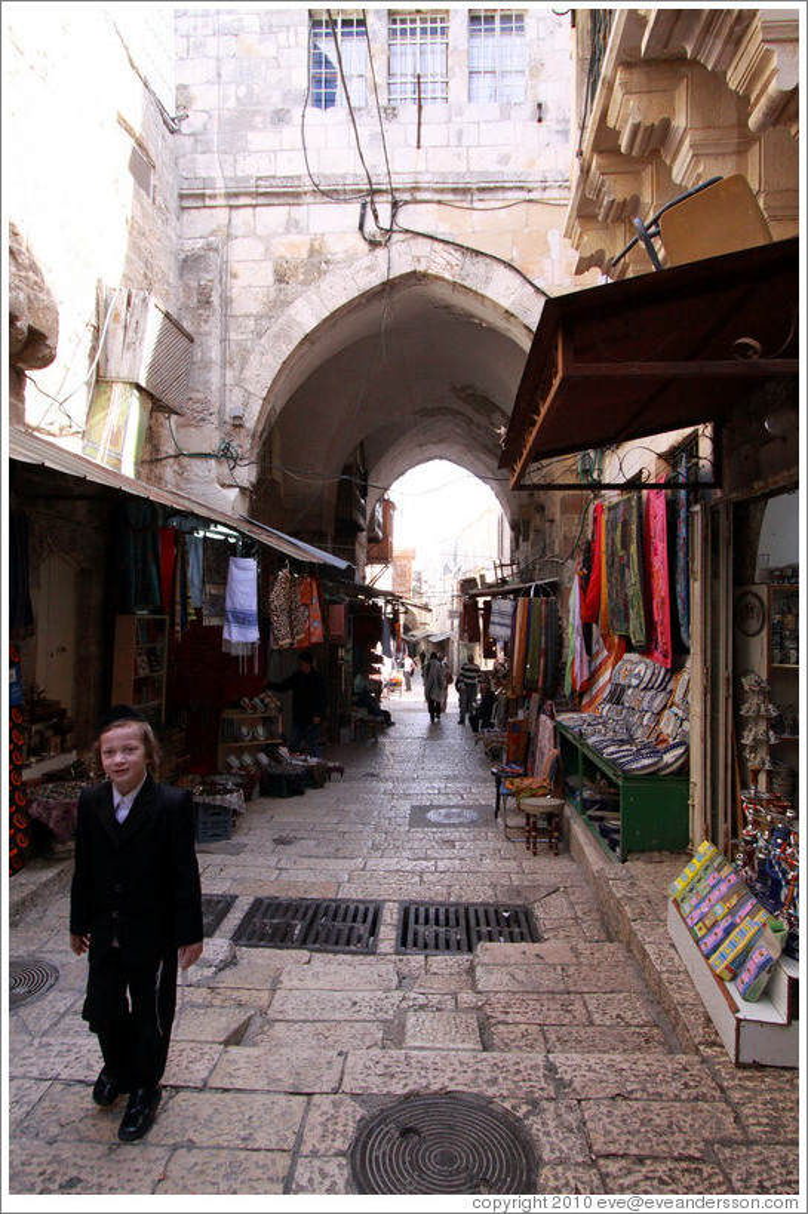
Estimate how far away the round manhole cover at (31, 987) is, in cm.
415.2
